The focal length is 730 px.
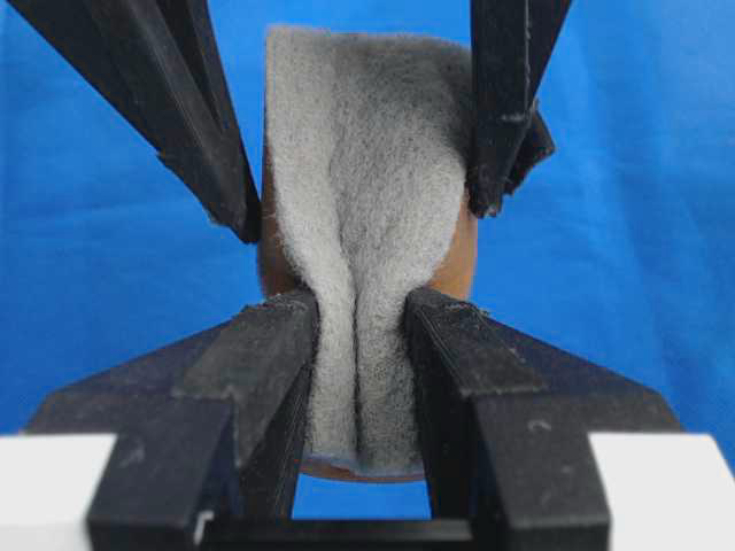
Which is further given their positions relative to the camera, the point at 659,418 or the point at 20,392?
the point at 20,392

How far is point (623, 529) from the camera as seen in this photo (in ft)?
0.205

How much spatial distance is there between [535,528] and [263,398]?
0.129 feet

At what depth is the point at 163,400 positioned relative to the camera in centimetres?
8.5

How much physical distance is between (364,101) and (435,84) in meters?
0.015

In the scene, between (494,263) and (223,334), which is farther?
(494,263)

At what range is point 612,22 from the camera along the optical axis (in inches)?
12.67

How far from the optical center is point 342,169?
14.9cm

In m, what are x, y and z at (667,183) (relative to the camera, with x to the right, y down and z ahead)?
(0.129, -0.036, 0.300)

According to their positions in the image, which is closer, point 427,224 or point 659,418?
point 659,418

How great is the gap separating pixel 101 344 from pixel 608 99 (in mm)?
243

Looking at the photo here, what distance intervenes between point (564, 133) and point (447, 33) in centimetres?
7.1

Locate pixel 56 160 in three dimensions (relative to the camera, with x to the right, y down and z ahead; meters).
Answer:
(-0.140, -0.052, 0.344)

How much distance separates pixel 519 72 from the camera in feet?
0.400

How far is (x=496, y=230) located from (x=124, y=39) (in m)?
0.216

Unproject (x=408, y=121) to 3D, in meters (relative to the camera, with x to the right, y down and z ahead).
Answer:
(0.011, -0.030, 0.146)

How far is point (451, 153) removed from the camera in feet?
0.473

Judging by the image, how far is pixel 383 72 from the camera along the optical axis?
147mm

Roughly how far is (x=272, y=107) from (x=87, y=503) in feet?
0.317

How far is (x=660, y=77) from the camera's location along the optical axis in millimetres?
312

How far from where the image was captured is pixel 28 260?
332mm

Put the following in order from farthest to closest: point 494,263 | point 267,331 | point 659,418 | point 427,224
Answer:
point 494,263 > point 427,224 > point 267,331 > point 659,418

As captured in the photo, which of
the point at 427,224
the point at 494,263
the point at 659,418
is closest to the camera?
the point at 659,418
